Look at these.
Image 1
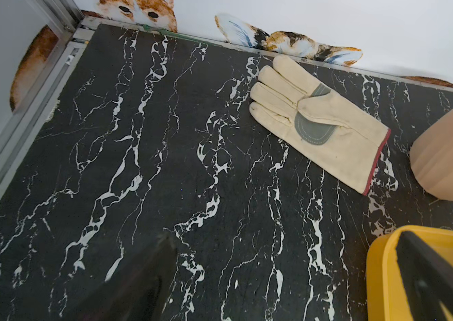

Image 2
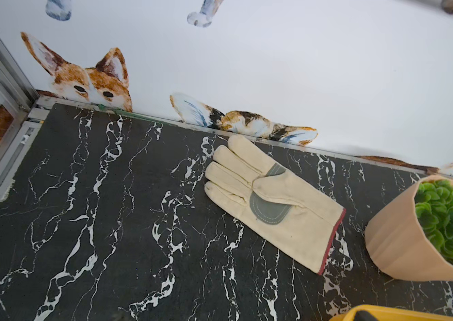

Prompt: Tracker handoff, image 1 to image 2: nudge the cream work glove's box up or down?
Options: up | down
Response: down

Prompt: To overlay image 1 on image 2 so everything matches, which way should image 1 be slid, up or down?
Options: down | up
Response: down

